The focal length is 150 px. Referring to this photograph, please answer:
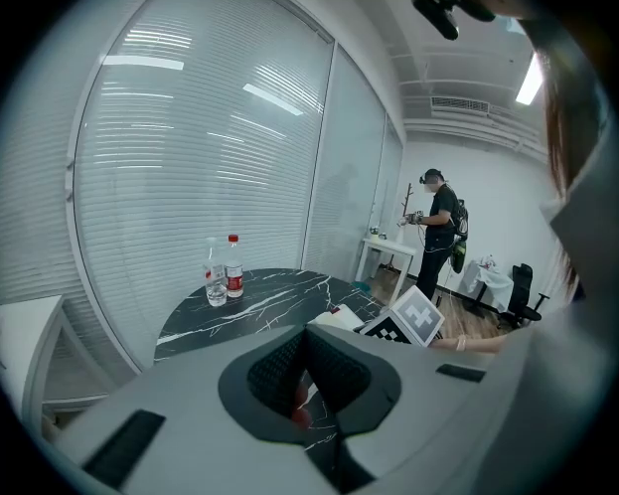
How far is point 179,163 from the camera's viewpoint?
15.24 inches

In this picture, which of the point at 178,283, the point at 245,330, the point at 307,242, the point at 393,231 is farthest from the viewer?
the point at 393,231

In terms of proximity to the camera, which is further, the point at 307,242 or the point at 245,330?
the point at 307,242

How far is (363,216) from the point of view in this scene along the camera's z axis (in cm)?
154.7

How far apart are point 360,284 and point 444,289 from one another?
6.965 feet

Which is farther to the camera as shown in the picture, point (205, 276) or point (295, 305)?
point (295, 305)

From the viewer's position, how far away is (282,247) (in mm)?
876

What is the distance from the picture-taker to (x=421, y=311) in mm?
152

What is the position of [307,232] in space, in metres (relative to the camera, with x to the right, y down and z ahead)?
(-0.013, -0.099, 0.956)

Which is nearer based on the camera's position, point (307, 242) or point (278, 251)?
point (278, 251)

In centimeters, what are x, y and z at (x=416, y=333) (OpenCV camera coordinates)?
(12.0, 9.6, 13.3)

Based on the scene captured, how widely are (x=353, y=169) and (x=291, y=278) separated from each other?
3.352 ft

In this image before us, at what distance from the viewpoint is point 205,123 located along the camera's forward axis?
0.392 meters

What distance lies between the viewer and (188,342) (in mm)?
278

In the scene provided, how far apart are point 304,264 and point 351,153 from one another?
3.107 ft

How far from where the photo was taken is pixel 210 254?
0.391 meters

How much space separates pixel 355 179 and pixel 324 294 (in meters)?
1.047

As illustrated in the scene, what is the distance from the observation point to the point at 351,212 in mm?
1328

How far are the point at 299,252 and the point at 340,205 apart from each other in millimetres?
513

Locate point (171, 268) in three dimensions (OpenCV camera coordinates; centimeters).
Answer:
(-54.7, 8.4, 46.6)

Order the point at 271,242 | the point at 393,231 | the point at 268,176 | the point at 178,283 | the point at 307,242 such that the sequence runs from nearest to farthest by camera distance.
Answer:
the point at 178,283 → the point at 268,176 → the point at 271,242 → the point at 307,242 → the point at 393,231

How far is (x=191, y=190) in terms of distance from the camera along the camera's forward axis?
0.452 m

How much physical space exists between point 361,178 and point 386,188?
0.923 meters
